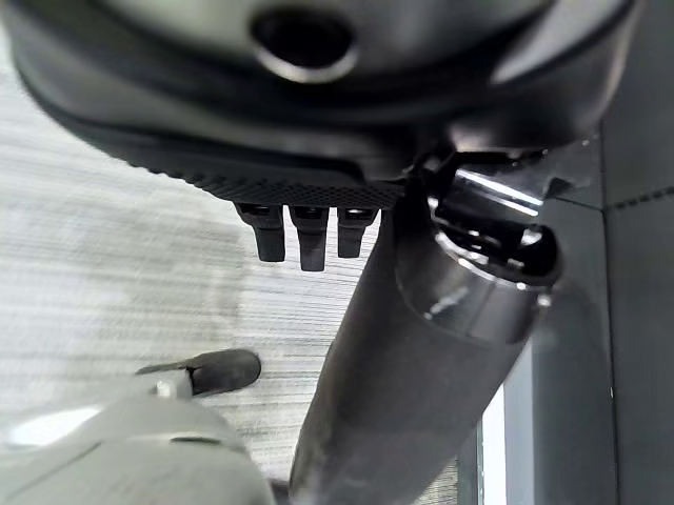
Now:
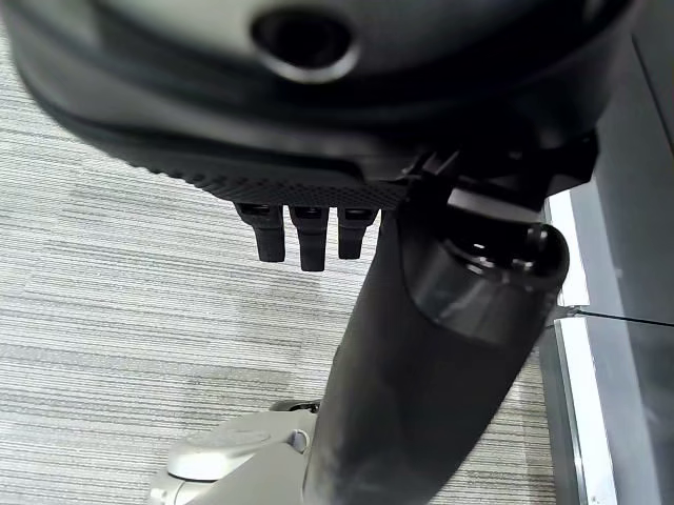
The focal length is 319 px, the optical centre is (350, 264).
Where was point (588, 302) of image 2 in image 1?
hidden
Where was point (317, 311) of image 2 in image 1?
hidden
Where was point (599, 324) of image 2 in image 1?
hidden
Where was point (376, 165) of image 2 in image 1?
on the gripper
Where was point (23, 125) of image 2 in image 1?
out of view
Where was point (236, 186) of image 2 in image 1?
on the gripper
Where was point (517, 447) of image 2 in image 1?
hidden
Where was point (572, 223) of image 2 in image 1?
hidden
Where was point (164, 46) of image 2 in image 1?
on the gripper
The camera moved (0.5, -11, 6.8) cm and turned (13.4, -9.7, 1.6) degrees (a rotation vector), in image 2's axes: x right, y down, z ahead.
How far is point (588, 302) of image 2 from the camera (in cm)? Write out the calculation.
Match in image 1: hidden, so can't triangulate
Depth ~ 50.7 cm
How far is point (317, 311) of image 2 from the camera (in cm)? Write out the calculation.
Match in image 1: hidden, so can't triangulate
Depth ~ 60.5 cm
